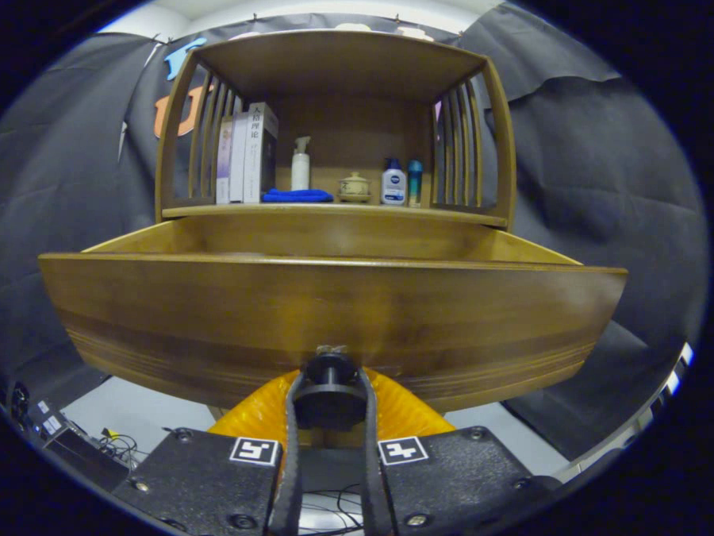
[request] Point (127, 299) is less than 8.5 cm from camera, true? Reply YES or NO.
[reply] NO
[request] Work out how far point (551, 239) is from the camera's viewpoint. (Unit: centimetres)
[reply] approximately 70.4 cm
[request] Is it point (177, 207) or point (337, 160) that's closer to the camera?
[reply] point (177, 207)
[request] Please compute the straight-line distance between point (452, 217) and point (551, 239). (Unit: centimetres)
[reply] approximately 66.3 cm
